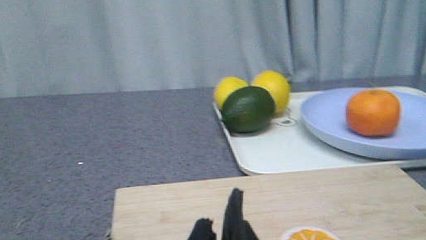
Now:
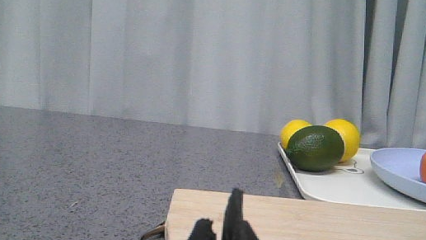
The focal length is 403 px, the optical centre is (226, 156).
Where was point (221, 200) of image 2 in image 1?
[162, 195]
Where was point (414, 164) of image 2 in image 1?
[342, 108]
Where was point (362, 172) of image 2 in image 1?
[295, 123]
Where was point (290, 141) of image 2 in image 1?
[223, 106]
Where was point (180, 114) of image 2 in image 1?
[111, 81]
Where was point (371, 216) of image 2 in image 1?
[301, 184]
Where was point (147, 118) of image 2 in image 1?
[78, 90]
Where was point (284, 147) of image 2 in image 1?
[219, 109]
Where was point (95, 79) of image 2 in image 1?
[11, 58]
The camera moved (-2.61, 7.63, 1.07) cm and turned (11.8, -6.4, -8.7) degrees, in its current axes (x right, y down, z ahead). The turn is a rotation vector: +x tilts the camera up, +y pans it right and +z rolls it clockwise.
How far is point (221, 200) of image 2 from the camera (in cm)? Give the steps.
Match in image 1: (162, 195)
Lens distortion: small
Corrected for the turn = (162, 195) rotated by (-11.8, 6.4, 8.7) degrees = (194, 273)
Parallax in y = 273 - 200 = 73 px
Pixels from centre = 273 - 156 = 117 px
Depth = (focal length × move down - pixels from centre × move ahead) / parallax = (403 × 7.63 - 117 × 1.07) / 73 = (3074.89 - 125.19) / 73 = 2949.7 / 73 = 40.4 cm
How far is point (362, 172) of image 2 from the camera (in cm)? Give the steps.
Match in image 1: (295, 123)
Lens distortion: small
Corrected for the turn = (295, 123) rotated by (-11.8, 6.4, 8.7) degrees = (341, 221)
Parallax in y = 221 - 172 = 49 px
Pixels from centre = 221 - 156 = 65 px
Depth = (focal length × move down - pixels from centre × move ahead) / parallax = (403 × 7.63 - 65 × 1.07) / 49 = (3074.89 - 69.55) / 49 = 3005.34 / 49 = 61.3 cm
